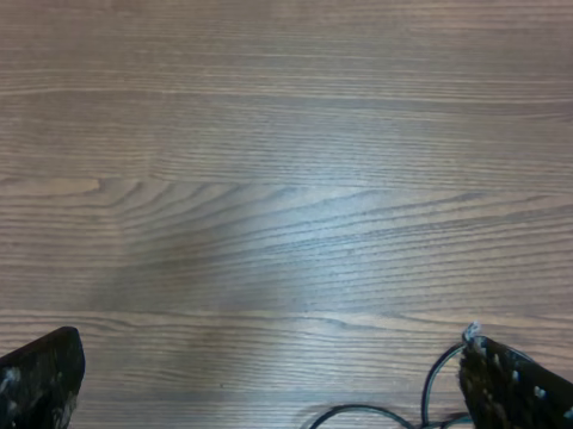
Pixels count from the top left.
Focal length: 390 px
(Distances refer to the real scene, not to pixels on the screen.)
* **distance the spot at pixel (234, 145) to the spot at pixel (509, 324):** 0.32m
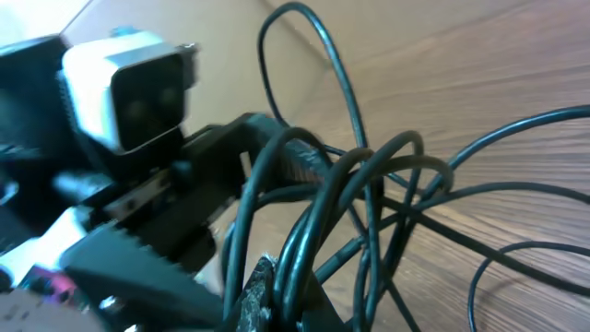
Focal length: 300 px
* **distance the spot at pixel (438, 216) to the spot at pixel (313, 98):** 0.72m
